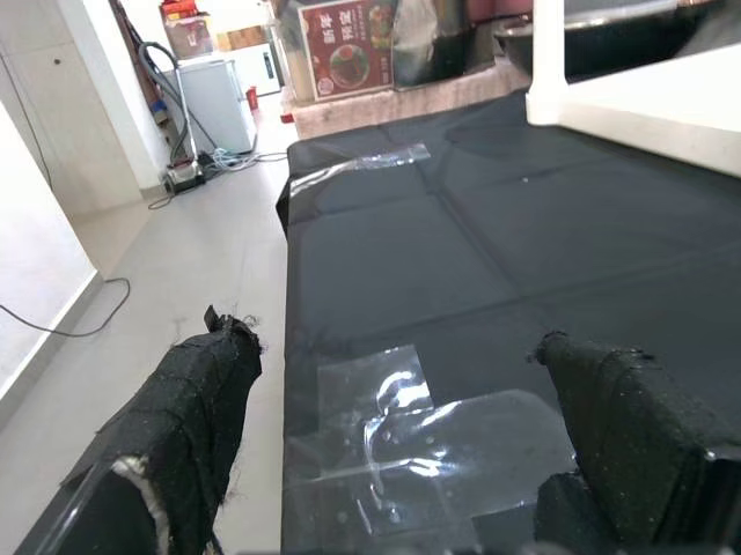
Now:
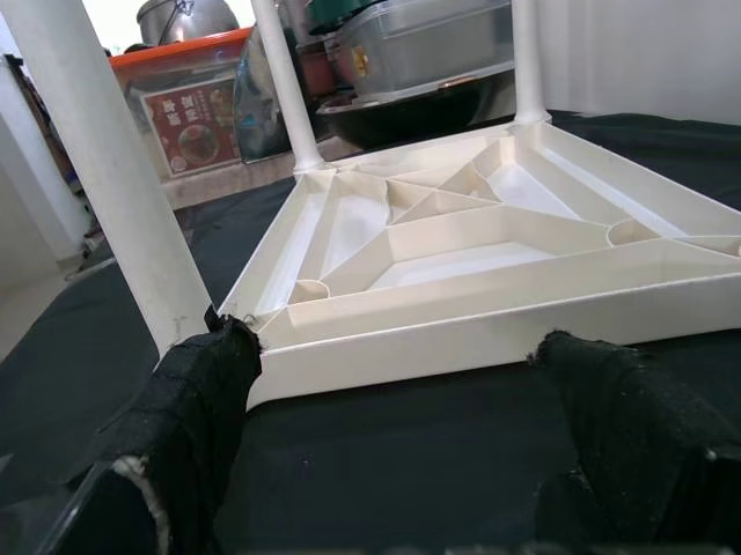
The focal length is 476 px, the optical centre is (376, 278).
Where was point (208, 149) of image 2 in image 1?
[358, 72]
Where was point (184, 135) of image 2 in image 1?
[336, 55]
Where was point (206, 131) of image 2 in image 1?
[359, 52]
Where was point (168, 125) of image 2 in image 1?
[322, 42]
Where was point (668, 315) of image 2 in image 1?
out of view
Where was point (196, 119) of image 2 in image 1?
[351, 38]
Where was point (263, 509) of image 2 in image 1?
out of view
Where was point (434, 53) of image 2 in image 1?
out of view
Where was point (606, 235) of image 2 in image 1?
out of view
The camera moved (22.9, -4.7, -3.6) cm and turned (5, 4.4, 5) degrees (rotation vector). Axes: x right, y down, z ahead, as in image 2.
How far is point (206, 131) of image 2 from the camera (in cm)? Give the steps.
In image 1: (359, 52)
Lens distortion: small
Without the rotation = (359, 52) rotated by (-5, -4.4, -5) degrees = (306, 103)
Disparity in x = 306 − 206 = 100 px
Pixels from centre = 306 − 376 = -70 px
Depth = (focal length × move right − pixels from centre × move ahead) / disparity = (476 × 22.9 − (-70) × (-3.6)) / 100 = (10900.4 − 252) / 100 = 10648.4 / 100 = 106.5 cm
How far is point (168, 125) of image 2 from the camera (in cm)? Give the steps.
In image 1: (322, 42)
Lens distortion: small
Without the rotation = (322, 42) rotated by (-5, -4.4, -5) degrees = (269, 96)
Disparity in x = 269 − 168 = 101 px
Pixels from centre = 269 − 376 = -107 px
Depth = (focal length × move right − pixels from centre × move ahead) / disparity = (476 × 22.9 − (-107) × (-3.6)) / 101 = (10900.4 − 385.2) / 101 = 10515.2 / 101 = 104.1 cm
